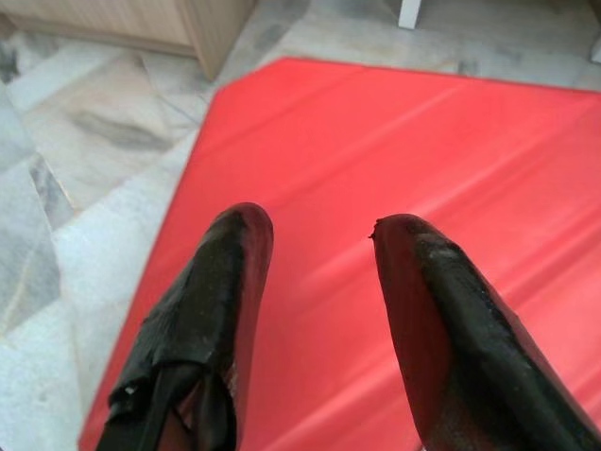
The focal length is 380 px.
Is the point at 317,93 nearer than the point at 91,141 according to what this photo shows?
Yes

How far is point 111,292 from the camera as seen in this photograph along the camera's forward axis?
2.068ft

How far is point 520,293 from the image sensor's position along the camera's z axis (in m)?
0.159

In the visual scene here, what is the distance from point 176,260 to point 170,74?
0.773m

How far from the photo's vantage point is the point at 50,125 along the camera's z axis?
31.29 inches

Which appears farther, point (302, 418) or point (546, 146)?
point (546, 146)

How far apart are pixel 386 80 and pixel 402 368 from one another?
0.174 m

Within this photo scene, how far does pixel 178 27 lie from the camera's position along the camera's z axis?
701mm

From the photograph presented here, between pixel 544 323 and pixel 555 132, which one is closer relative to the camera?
pixel 544 323

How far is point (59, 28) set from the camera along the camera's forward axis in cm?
81.9

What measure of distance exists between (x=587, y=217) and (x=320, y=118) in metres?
0.136

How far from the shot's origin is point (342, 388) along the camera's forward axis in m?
0.147

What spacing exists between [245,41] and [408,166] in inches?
31.18

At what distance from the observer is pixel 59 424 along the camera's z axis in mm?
550

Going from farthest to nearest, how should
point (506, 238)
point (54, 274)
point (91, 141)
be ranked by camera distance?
point (91, 141), point (54, 274), point (506, 238)

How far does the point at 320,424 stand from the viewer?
0.469 ft

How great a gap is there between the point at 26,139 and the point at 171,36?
380mm

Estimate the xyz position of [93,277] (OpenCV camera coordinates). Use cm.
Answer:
(-35.7, 8.9, 64.4)

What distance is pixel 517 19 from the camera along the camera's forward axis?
2.781 feet

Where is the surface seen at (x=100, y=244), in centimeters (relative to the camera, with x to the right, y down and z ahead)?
(-35.8, 3.4, 67.0)

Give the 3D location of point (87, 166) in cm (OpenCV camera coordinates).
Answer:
(-42.7, -11.7, 74.5)

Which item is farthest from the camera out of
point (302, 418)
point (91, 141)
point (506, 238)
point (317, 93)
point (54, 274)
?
point (91, 141)

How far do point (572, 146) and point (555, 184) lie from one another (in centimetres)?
2.6
